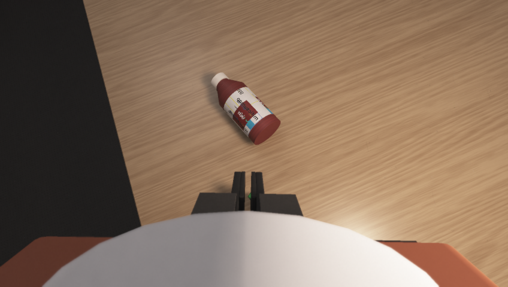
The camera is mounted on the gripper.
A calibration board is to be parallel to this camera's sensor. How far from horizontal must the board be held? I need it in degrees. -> 19°
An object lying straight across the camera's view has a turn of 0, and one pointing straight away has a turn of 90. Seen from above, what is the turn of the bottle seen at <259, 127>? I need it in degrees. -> 50°
